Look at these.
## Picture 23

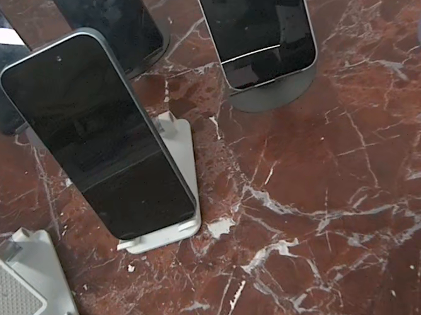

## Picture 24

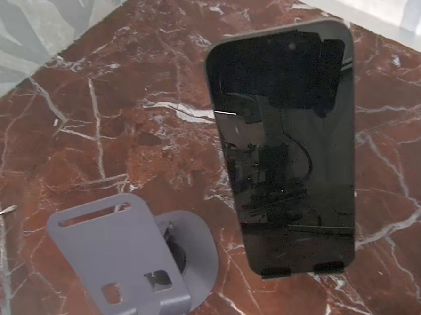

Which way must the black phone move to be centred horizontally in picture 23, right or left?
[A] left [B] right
[B] right

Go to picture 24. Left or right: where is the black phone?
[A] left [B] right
[B] right

